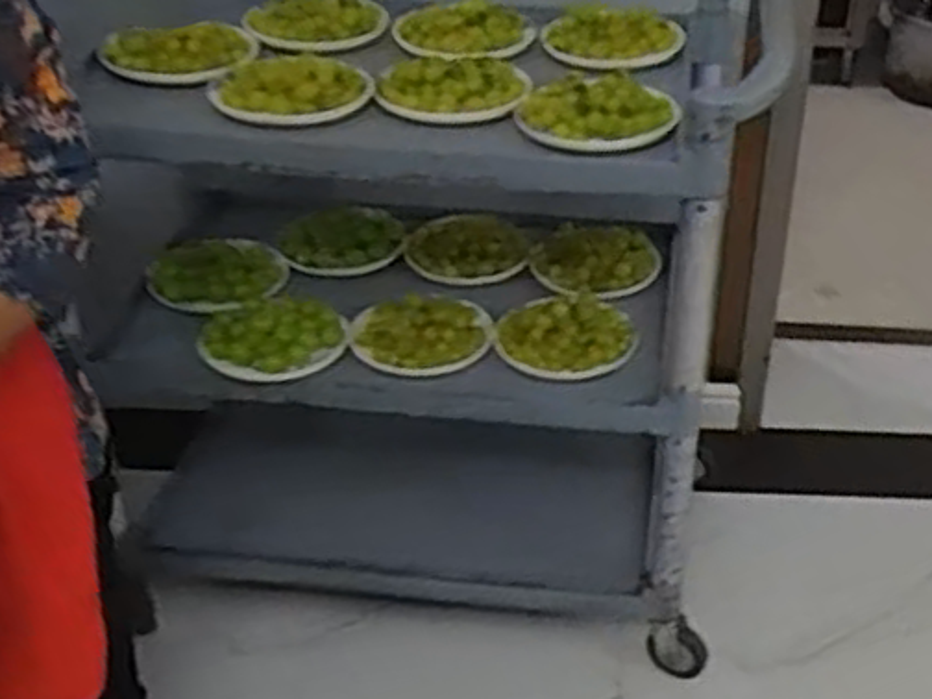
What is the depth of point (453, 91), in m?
1.481
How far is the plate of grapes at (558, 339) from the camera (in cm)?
165.8
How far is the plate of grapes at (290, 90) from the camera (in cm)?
151.2
